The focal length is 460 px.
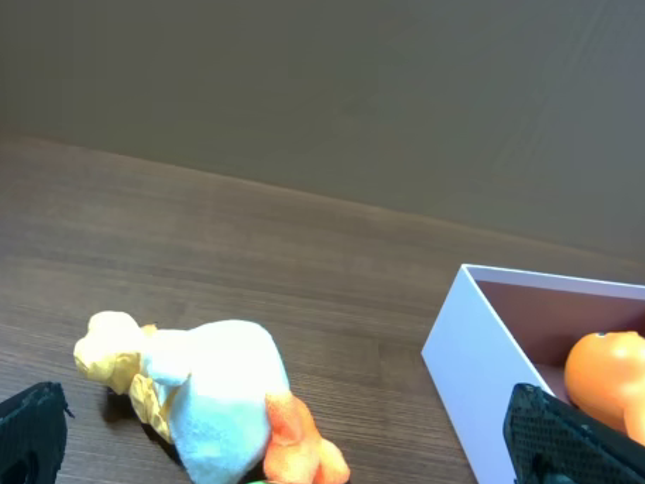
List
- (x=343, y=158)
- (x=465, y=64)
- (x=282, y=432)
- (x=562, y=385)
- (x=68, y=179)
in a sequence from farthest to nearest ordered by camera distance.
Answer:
(x=343, y=158) → (x=465, y=64) → (x=68, y=179) → (x=562, y=385) → (x=282, y=432)

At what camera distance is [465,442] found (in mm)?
313

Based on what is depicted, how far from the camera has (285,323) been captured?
38.6 centimetres

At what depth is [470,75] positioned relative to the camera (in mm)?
557

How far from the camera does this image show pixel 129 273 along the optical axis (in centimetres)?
39.6

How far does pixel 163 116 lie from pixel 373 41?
0.279 meters

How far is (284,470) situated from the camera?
0.234 metres

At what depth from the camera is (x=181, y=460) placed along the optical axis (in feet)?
0.854

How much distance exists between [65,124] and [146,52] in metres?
0.155

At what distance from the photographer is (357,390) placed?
340mm

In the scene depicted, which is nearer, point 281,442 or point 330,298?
point 281,442

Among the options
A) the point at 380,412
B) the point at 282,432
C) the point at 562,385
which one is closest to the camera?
the point at 282,432

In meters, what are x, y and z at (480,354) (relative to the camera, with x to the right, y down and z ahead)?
(0.103, 0.074, 0.306)

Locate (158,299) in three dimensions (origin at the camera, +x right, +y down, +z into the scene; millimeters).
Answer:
(-138, 49, 376)

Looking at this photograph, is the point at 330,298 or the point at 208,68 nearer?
the point at 330,298

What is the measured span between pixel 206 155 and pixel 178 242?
7.56 inches

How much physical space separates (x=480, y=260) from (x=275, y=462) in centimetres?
40.6

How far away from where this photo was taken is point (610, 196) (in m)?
0.632

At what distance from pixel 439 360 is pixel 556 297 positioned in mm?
105

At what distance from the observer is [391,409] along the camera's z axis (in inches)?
13.06

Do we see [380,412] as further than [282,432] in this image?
Yes

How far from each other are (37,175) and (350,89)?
387 millimetres

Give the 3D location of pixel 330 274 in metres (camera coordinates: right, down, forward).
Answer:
(0.008, 0.033, 0.467)
